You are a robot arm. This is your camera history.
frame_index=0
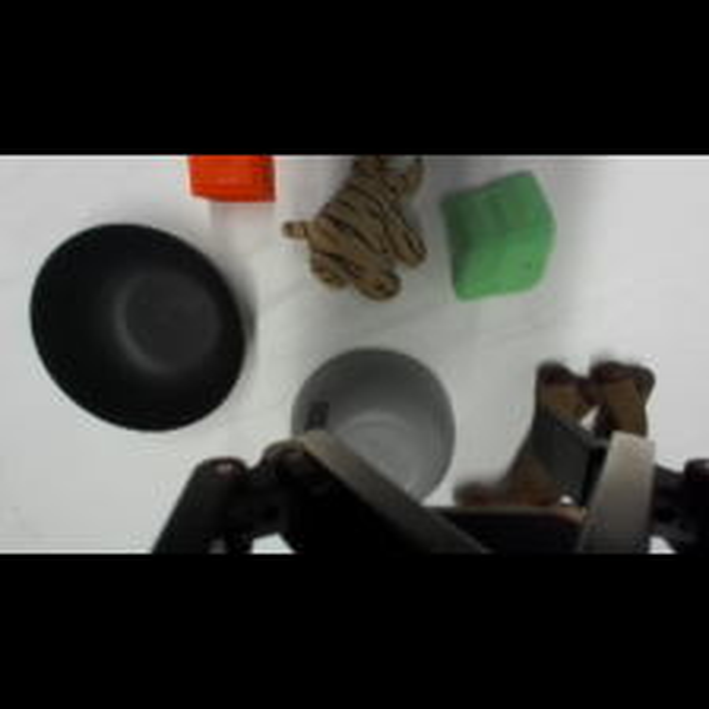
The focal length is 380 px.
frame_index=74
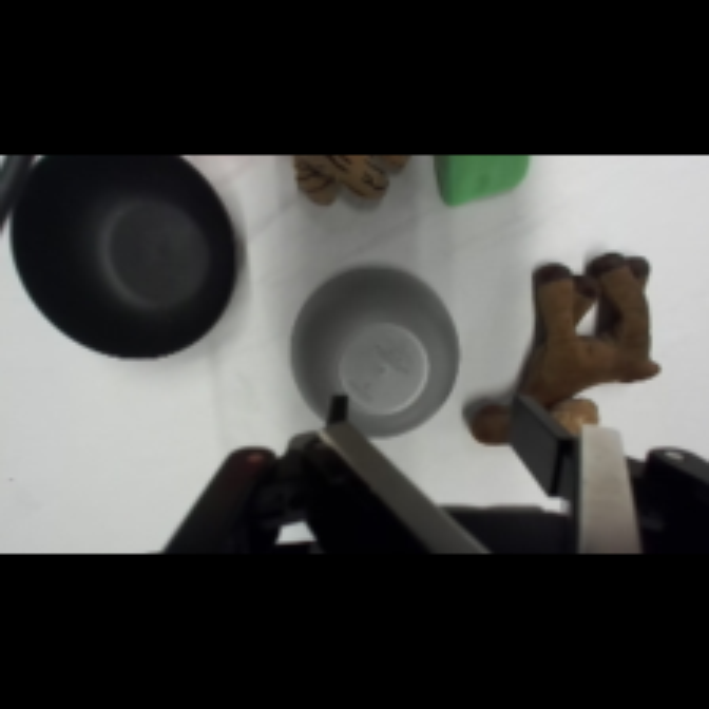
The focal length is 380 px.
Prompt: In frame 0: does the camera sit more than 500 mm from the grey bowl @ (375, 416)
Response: No.

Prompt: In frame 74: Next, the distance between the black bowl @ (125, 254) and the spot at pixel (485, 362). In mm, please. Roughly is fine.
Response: About 379 mm.

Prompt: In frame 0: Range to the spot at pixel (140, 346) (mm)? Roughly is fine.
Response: About 383 mm.

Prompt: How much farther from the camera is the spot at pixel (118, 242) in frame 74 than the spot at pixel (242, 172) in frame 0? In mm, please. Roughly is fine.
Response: 67 mm.

